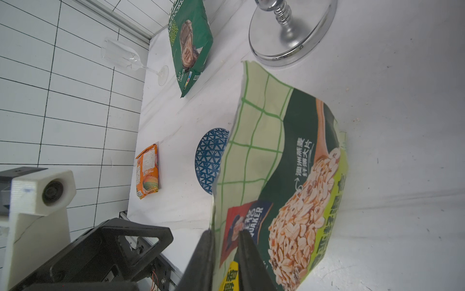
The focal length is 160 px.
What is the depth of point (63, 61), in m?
0.533
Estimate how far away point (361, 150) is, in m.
0.217
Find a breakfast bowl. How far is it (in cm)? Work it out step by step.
Location: (212, 158)
Opposite edges: (200, 185), (216, 128)
Size in pixels = √((216 - 200)² + (185 - 128)²) = 59 px
Real size ≈ 10.8 cm
Distance = focal length × real size / size in pixels = 160 × 10.8 / 59 = 29.3 cm
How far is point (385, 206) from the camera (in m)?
0.198
